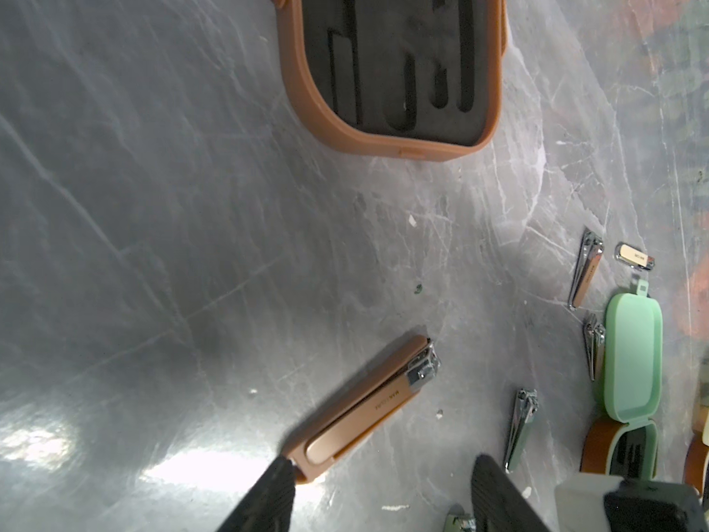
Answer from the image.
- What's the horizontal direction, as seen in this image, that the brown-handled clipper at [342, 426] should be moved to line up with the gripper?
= right
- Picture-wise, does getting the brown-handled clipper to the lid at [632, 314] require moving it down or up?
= up
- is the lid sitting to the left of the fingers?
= No
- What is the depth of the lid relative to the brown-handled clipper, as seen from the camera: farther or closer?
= farther
